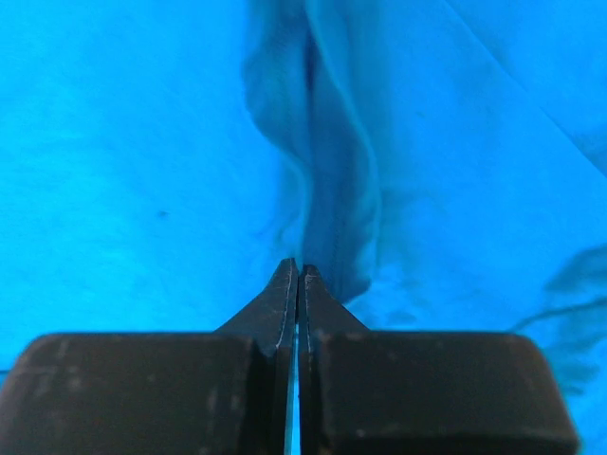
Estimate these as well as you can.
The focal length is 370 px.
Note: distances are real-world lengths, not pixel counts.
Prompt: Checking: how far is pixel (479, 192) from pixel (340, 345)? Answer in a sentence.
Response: The distance is about 13.3 centimetres.

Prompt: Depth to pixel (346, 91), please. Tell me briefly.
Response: 14.2 centimetres, roughly.

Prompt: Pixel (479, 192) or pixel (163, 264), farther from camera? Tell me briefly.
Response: Looks like pixel (163, 264).

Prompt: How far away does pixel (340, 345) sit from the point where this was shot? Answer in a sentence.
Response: The camera is 3.4 centimetres from pixel (340, 345).

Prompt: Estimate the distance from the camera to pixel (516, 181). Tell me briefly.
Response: Roughly 14.2 centimetres.

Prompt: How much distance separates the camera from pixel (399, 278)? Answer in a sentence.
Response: I'd say 16.9 centimetres.

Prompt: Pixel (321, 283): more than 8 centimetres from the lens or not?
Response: Yes.

